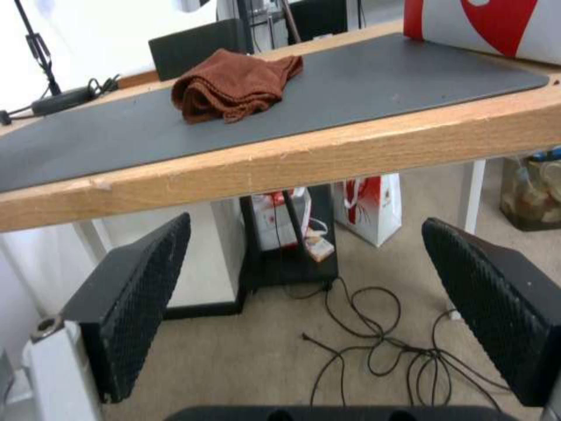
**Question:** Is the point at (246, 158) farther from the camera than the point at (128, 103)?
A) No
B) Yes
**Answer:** A) No

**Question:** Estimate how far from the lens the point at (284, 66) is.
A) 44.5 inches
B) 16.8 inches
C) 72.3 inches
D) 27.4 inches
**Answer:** B) 16.8 inches

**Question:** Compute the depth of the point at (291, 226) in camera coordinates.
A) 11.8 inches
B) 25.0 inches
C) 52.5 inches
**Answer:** C) 52.5 inches

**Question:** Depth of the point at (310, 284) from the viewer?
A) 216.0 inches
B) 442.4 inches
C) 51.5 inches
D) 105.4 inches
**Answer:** C) 51.5 inches

